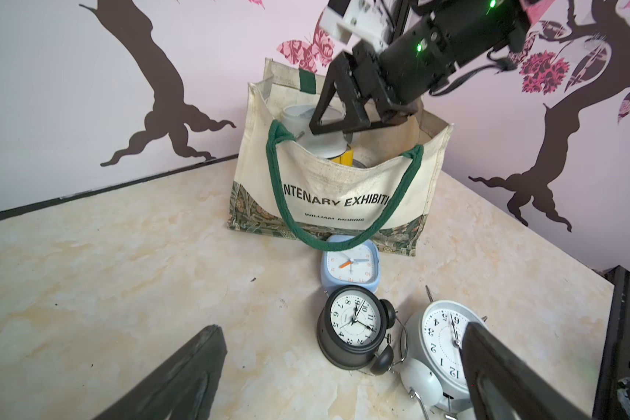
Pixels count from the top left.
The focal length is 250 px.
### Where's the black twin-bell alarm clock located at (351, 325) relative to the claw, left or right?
right

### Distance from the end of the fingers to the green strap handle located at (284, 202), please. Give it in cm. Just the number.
22.2

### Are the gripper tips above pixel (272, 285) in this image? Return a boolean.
false

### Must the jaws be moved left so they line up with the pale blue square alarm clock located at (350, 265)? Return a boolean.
false

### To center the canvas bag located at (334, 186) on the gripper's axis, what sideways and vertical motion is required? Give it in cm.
left: 0.4 and down: 2.7

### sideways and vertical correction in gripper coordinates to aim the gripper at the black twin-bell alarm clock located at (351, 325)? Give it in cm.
right: 1.7 and down: 18.7

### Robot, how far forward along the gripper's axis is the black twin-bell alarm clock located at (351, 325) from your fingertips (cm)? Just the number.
15.0

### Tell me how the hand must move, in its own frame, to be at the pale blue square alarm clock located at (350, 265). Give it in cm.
right: 1.8, down: 17.5 and forward: 24.2

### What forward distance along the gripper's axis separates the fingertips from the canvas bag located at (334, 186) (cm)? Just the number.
19.5

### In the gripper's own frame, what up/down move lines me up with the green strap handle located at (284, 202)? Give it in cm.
down: 5.1

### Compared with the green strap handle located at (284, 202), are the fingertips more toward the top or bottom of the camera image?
bottom

